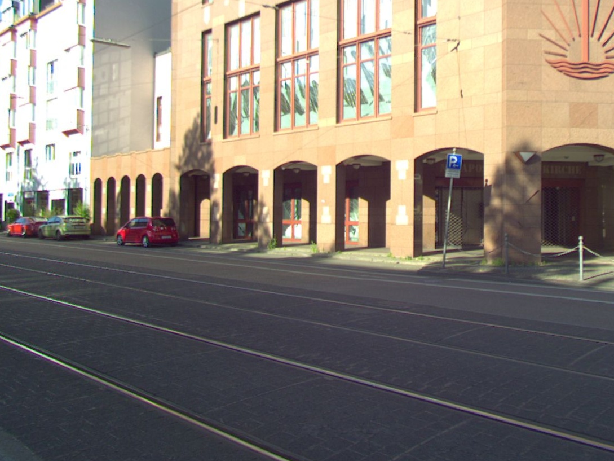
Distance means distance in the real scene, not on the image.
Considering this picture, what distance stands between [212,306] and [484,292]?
7.06 metres

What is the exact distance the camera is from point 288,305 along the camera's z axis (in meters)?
12.7

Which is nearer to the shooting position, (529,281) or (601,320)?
(601,320)

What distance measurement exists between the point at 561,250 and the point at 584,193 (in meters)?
3.17

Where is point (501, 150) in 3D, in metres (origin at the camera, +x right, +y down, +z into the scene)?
(5.95, -2.35, 16.65)

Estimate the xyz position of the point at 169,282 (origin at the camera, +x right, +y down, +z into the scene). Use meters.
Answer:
(-4.32, 1.58, 18.49)

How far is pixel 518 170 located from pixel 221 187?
14929 millimetres

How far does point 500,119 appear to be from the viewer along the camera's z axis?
1662 centimetres

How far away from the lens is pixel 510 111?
16.3 meters

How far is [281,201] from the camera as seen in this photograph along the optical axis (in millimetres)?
24679

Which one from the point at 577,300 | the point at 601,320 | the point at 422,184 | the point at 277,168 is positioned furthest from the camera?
the point at 277,168

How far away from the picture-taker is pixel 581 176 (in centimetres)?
2237

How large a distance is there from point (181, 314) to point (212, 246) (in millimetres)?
16771

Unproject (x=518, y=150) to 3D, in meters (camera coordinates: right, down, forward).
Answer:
(6.36, -2.32, 16.27)

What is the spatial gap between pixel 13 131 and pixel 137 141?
47.7 ft

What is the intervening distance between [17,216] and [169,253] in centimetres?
2493

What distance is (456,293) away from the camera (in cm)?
1504

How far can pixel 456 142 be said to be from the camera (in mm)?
17773

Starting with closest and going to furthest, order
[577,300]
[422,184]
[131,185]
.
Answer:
1. [577,300]
2. [422,184]
3. [131,185]

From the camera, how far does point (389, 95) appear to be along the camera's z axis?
19575 mm

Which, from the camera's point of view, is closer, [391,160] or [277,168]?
[391,160]

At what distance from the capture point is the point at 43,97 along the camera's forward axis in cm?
4282

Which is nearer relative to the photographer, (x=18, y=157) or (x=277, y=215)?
(x=277, y=215)
